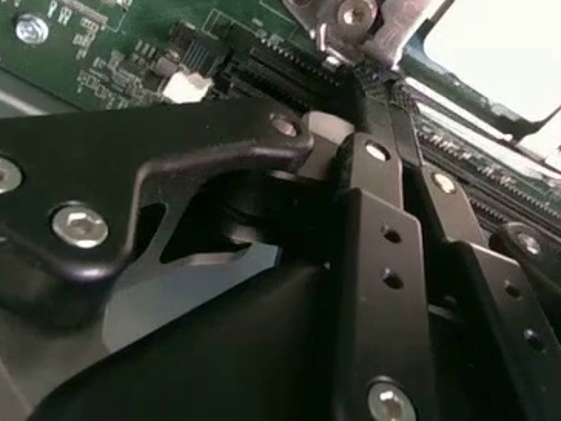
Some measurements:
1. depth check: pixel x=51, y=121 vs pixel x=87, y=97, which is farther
Between pixel x=51, y=121 and pixel x=87, y=97, the greater distance from the camera belongs to pixel x=87, y=97.
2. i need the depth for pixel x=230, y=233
Pixel x=230, y=233 is at a depth of 11.0 cm.
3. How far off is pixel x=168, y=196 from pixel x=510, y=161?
Taking depth into account, pixel x=510, y=161 and pixel x=168, y=196 are 10.5 cm apart.
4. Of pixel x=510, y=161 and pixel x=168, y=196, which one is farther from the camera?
Between pixel x=168, y=196 and pixel x=510, y=161, the more distant from the lens is pixel x=510, y=161.
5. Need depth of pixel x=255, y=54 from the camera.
The picture puts pixel x=255, y=54 at a depth of 14.7 cm.
